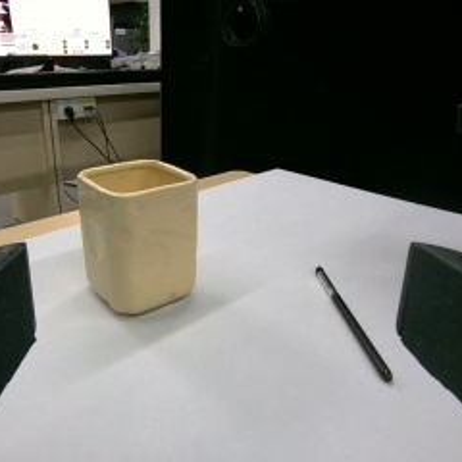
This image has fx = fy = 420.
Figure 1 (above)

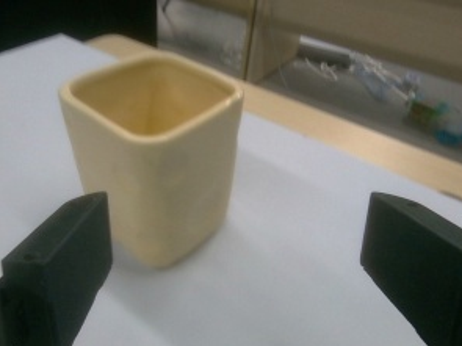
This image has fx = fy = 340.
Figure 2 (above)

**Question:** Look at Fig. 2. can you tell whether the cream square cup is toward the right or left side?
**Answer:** Left

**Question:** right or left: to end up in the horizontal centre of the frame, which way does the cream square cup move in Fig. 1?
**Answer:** Right

